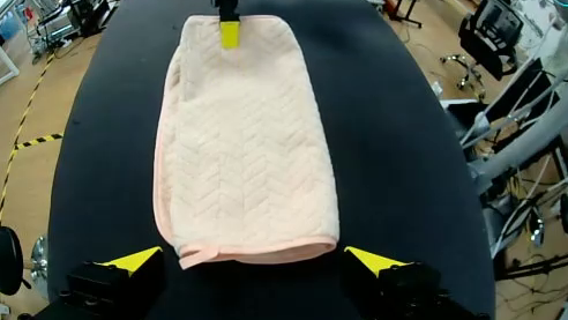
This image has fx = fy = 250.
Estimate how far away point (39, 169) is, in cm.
106.0
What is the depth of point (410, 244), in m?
0.243
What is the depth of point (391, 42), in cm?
41.3
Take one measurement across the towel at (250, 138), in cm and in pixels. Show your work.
Actual size: about 20.5 cm
Opposite edges: (156, 143), (325, 135)
Size in the image = sqrt((325 - 156)^2 + (143 - 135)^2) = 169 px
